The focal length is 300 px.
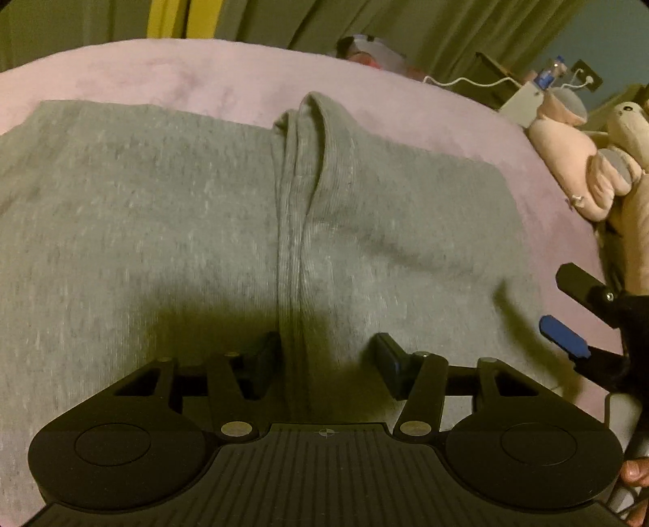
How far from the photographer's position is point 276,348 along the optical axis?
13.0 cm

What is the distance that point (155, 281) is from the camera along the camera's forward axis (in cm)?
12.5

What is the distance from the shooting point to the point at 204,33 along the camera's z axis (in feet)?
2.525

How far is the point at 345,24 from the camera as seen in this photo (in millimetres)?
911

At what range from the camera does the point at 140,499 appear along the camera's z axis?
0.126 feet

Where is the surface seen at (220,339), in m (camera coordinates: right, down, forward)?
(-0.041, 0.026, 0.127)

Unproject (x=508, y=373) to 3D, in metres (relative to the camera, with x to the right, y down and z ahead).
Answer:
(0.064, 0.031, 0.084)

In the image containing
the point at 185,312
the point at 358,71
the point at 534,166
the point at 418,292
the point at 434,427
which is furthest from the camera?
the point at 534,166

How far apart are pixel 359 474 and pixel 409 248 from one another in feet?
0.502

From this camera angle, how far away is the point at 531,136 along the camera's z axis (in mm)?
563

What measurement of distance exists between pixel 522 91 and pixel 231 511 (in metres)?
1.407

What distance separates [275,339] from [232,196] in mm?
80

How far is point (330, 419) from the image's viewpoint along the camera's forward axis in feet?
0.410

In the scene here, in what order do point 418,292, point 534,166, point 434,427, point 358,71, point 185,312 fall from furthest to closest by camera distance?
point 534,166, point 358,71, point 418,292, point 185,312, point 434,427

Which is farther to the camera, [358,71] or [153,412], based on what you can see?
[358,71]

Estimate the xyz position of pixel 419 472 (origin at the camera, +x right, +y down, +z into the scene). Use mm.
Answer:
(20, 38, 49)

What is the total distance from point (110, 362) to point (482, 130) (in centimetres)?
54.1

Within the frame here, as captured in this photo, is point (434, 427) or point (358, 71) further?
point (358, 71)

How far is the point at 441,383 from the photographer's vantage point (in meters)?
0.083

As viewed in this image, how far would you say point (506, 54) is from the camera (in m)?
1.037

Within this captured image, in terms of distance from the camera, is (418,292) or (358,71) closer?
(418,292)

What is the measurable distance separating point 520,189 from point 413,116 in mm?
200

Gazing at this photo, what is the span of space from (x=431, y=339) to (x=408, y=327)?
18 millimetres
